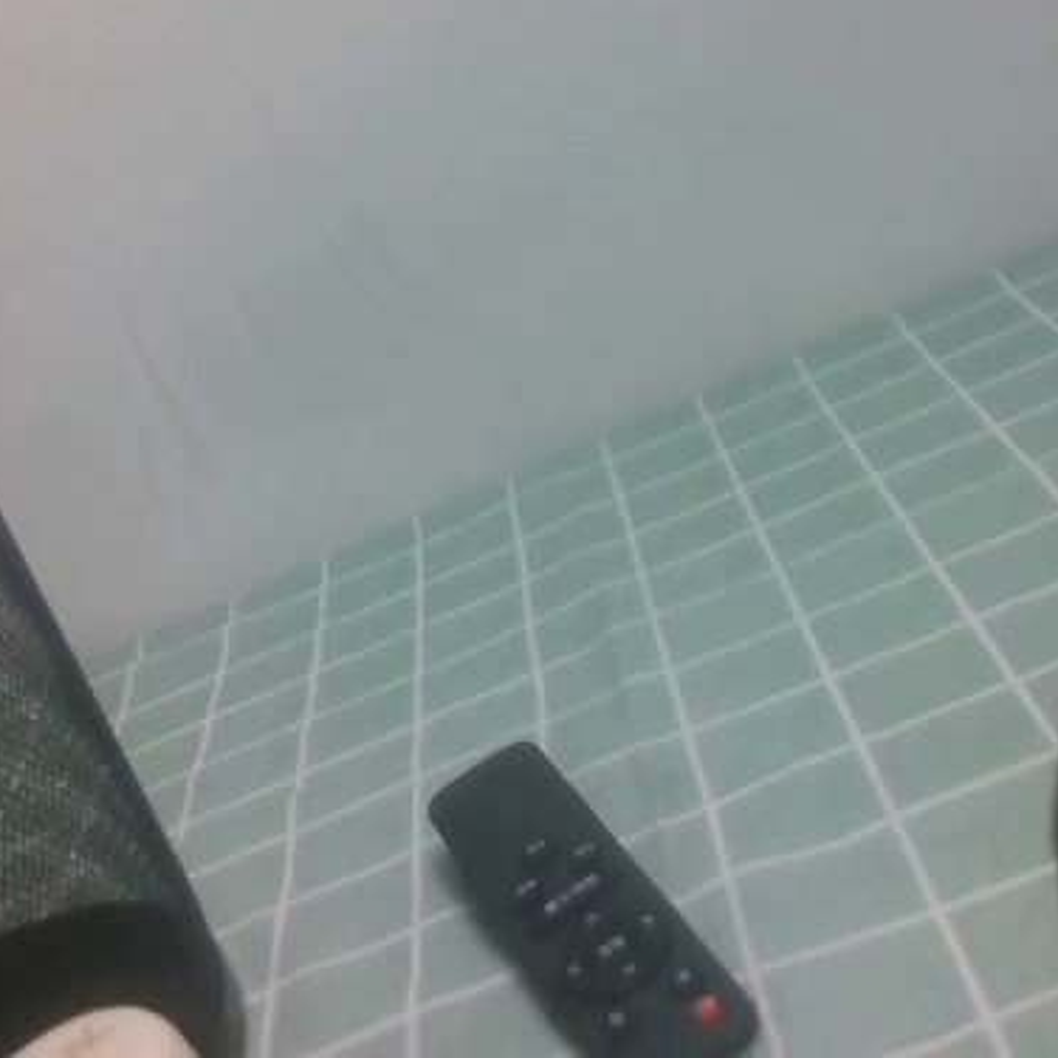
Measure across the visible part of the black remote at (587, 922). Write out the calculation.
Real span: about 4.1 cm
Opposite edges: (528, 972), (643, 876)
Apparent span = sqrt((643 - 528)^2 + (972 - 876)^2) = 150 px
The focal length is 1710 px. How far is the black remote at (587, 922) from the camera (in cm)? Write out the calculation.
Depth = focal length * real span / apparent span = 1710 * 4.1 / 150 = 46.7 cm
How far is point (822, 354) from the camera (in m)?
0.808
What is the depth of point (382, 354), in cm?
78.0
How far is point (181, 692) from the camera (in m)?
0.769
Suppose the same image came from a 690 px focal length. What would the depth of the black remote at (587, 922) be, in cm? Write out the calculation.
Depth = focal length * real span / apparent span = 690 * 4.1 / 150 = 18.9 cm
